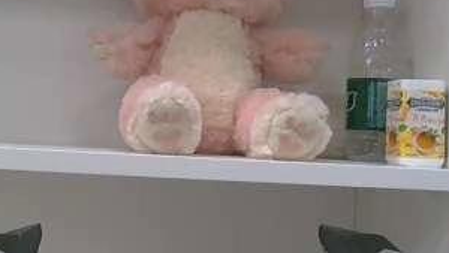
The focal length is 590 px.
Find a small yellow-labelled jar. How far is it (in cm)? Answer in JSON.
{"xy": [415, 101], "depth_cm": 53.2}
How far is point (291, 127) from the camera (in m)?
0.513
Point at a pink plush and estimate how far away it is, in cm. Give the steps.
Pixel: (201, 53)
Opposite edges: (92, 35), (313, 35)
Apparent span = 313 − 92 = 221 px
Physical span ≈ 23.3 cm
Distance from the camera = focal length × physical span / apparent span = 590 × 23.3 / 221 = 62.2 cm
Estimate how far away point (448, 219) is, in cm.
52.6
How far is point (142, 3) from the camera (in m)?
0.644
